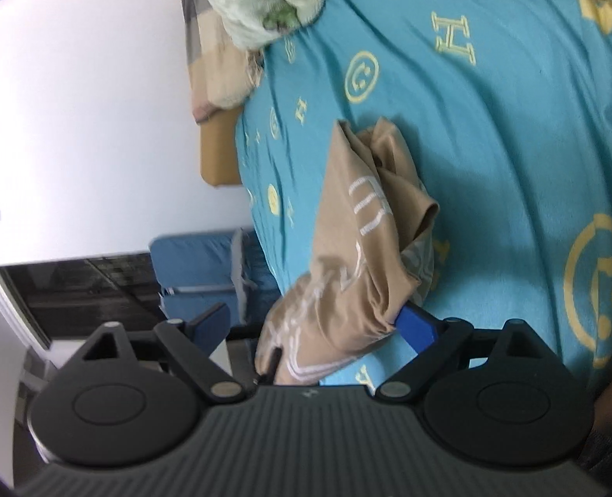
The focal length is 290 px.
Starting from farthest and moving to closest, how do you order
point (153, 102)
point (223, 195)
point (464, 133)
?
point (223, 195), point (153, 102), point (464, 133)

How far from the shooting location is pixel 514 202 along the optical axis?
0.143 m

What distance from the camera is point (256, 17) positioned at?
377mm

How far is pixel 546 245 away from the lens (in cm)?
12.6

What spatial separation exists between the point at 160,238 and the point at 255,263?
1.955ft

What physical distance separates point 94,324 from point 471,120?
259.6cm

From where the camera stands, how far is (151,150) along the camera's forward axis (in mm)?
1183

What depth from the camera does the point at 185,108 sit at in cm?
112.1

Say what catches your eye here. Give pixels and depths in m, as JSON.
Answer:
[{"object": "blue folded chair", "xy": [198, 269], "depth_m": 1.621}]

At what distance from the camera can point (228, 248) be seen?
159.3cm

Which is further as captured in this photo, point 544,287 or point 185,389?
point 544,287

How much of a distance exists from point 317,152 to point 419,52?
23.1 centimetres

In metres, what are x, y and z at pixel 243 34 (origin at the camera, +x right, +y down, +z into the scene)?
(-0.137, -0.453, 0.480)

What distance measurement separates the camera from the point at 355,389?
2.26 inches

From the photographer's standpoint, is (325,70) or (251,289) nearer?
(325,70)

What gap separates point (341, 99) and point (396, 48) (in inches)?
4.60

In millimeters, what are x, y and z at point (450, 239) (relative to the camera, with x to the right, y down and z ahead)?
(110, -6, 202)

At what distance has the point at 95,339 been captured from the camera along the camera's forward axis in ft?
0.228
